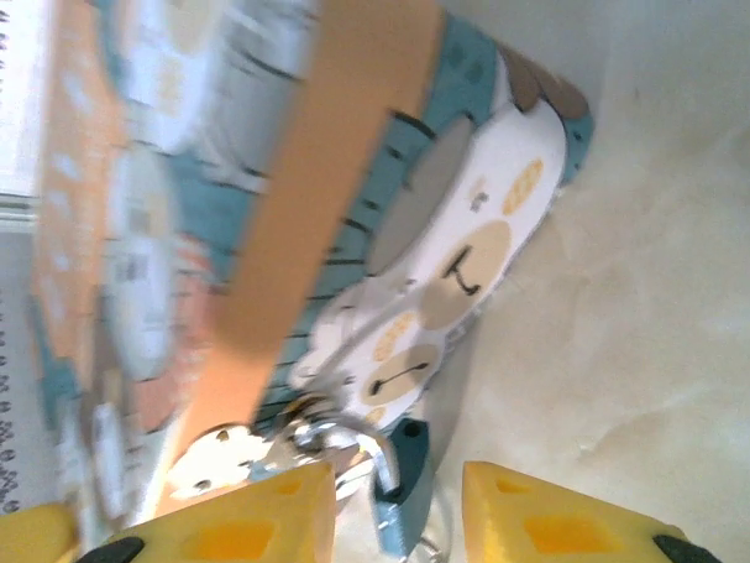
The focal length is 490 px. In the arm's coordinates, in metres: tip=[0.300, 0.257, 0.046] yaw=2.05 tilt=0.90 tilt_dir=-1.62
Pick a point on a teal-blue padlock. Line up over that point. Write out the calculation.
Teal-blue padlock: pixel (405, 495)
Where the gripper would land: (510, 441)
Gap right in the image ~ -0.013 m
Gap up in the image ~ -0.010 m
Image right, in the arm's axes = (cos(yaw), sin(yaw)) = (cos(2.05), sin(2.05)) = (-0.461, 0.887)
Image up, in the arm's axes = (-sin(yaw), cos(yaw)) = (-0.887, -0.461)
Move = gap right * image right + gap up * image up = -0.013 * (-0.461, 0.887) + (-0.010) * (-0.887, -0.461) = (0.015, -0.007) m
New position = tip + move = (0.300, 0.257) + (0.015, -0.007) = (0.315, 0.250) m
Distance to move = sqrt(0.015**2 + (-0.007)**2) = 0.017 m
Lined up to begin with (within 0.02 m)? 0.017 < 0.02, so yes
